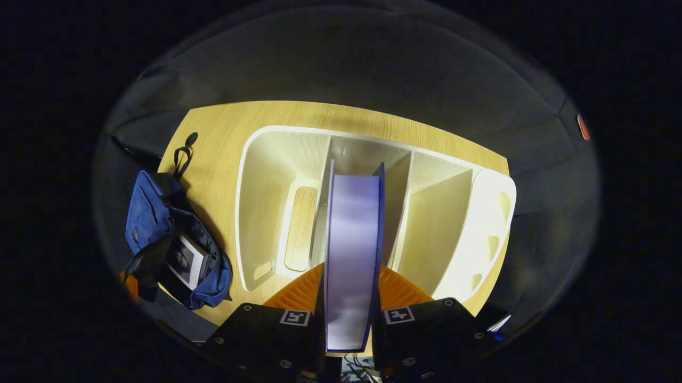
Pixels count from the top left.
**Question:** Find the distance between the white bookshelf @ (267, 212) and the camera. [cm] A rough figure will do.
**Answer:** 25 cm or so.

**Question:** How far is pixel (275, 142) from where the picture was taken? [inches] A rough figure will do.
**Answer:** That's 7 in.

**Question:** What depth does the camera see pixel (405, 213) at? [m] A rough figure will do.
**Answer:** I'd say 0.33 m.

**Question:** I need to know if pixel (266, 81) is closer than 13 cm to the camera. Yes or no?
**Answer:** No.

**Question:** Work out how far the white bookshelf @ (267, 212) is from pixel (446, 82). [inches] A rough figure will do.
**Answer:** Somewhere around 14 in.

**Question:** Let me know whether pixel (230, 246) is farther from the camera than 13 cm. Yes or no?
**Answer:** Yes.

